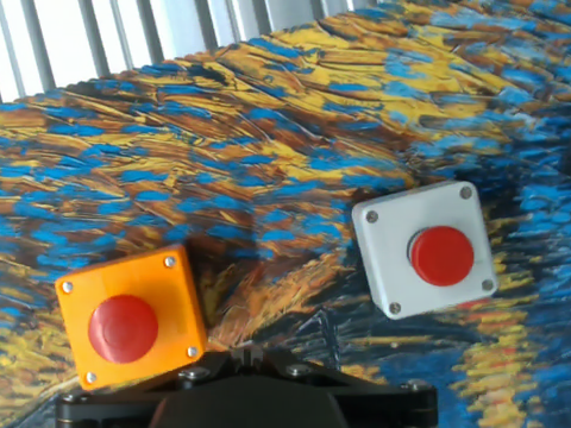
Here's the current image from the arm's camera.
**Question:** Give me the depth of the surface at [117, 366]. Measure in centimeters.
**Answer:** 32.6 cm

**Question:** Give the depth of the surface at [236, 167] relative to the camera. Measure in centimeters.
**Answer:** 38.8 cm

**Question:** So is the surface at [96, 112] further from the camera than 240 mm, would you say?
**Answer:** yes

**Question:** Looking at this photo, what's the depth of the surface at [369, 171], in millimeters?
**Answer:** 395 mm

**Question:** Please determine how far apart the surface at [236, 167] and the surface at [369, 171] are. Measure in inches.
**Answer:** 3.8 in

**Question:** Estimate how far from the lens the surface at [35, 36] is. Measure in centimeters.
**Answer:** 37.2 cm

